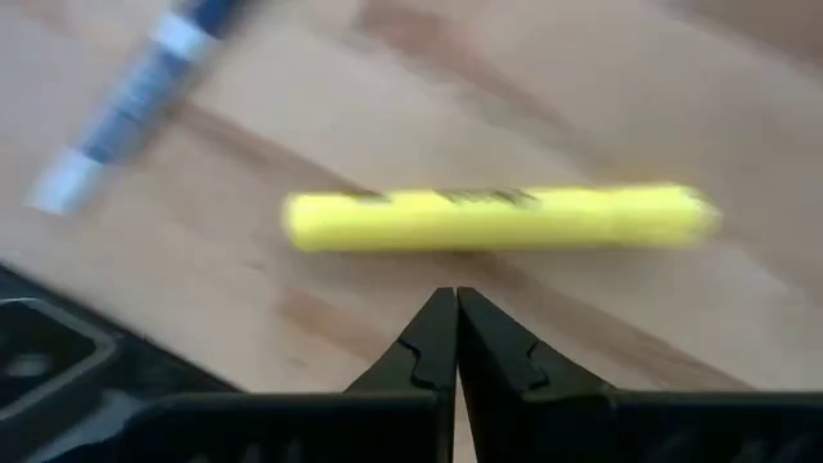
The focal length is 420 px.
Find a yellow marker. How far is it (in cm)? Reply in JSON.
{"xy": [659, 216], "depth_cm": 11.5}
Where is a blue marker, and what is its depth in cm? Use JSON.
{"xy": [189, 30], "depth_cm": 13.8}
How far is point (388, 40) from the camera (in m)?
0.129
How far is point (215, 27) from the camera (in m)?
0.136
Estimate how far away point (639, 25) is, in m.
0.119
